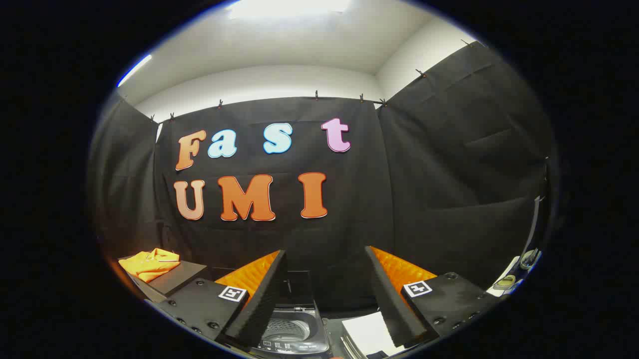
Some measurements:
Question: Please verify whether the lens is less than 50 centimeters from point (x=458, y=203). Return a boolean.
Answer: False

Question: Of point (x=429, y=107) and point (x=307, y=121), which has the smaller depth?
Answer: Point (x=429, y=107)

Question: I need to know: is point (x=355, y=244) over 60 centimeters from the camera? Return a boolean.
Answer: True

